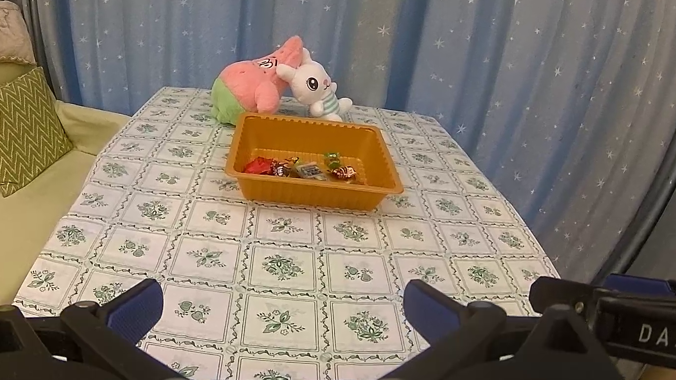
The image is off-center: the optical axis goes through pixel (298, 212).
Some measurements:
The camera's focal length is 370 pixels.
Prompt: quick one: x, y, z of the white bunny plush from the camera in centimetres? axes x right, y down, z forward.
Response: (6.1, -23.7, 78.0)

